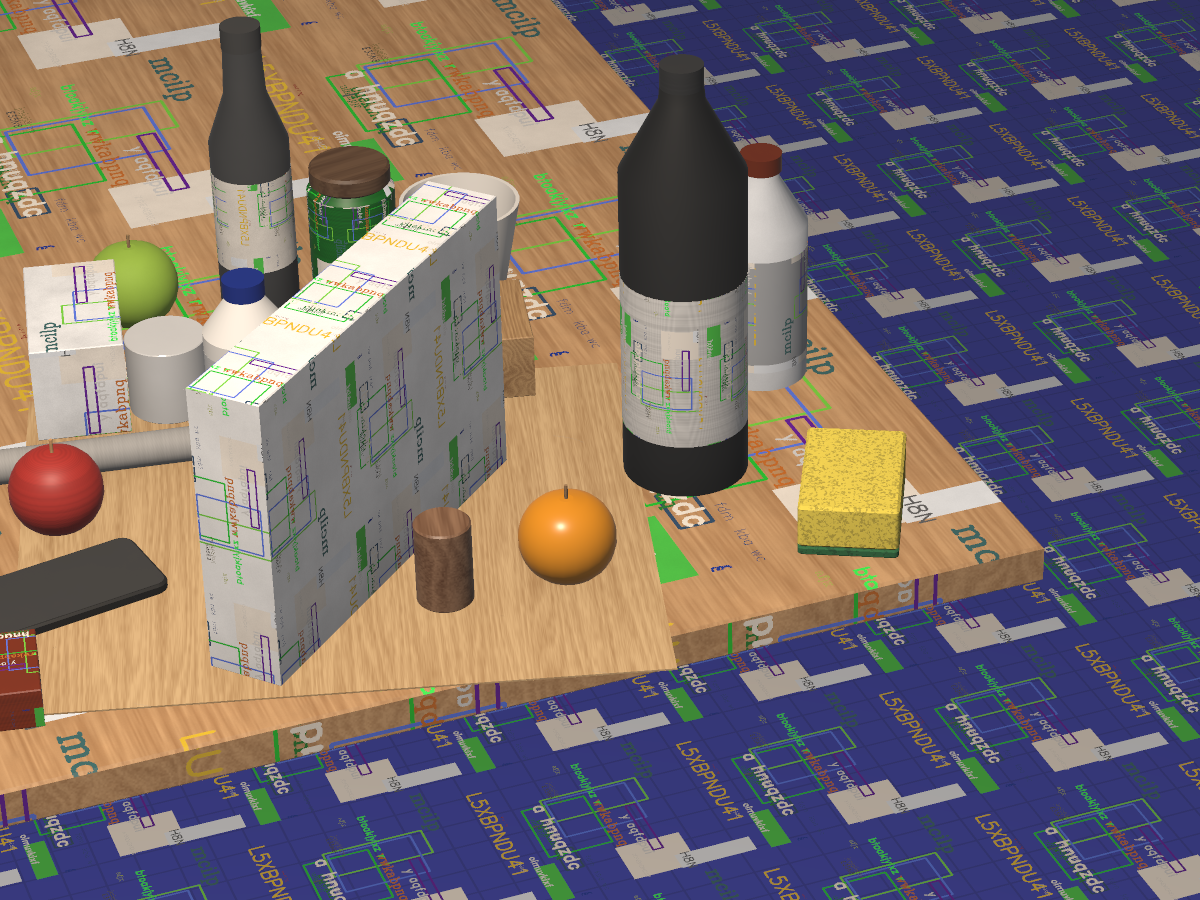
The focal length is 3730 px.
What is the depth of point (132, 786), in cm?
235.7
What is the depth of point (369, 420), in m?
2.438
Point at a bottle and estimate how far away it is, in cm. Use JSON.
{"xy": [683, 293], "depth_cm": 251.2}
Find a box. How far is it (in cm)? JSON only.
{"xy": [347, 429], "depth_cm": 241.3}
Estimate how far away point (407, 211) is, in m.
2.514
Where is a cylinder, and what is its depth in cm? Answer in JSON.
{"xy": [443, 559], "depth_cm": 245.6}
